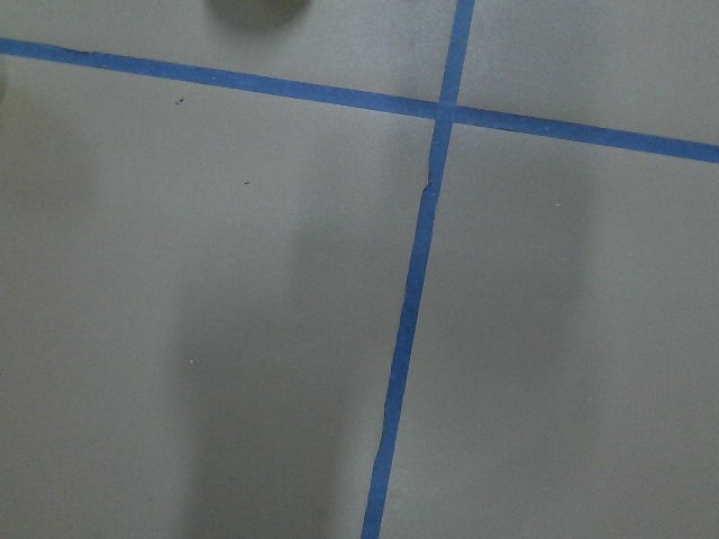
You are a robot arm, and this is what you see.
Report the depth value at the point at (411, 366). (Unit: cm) 30.2 centimetres
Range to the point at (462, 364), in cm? 30.0 centimetres
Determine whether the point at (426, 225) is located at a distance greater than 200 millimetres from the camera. Yes
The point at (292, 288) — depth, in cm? 30.8 centimetres
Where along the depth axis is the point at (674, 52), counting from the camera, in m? 0.296 metres
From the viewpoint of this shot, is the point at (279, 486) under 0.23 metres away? No
